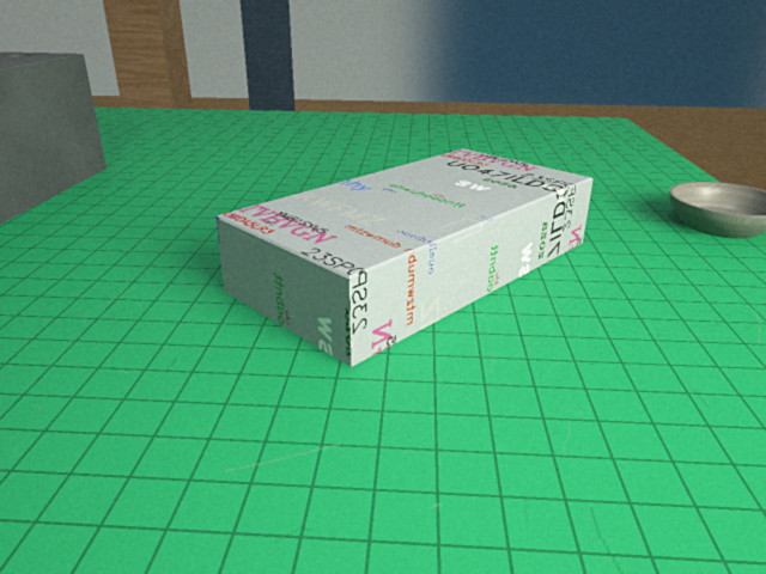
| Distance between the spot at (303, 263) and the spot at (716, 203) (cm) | 26 |
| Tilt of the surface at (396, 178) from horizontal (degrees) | 0 |
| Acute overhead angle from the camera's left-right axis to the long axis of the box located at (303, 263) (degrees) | 45 |
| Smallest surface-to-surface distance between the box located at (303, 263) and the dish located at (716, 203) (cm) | 6 |
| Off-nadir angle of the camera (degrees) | 63 |
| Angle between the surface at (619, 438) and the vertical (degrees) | 90 |
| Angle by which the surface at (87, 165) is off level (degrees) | 90 |
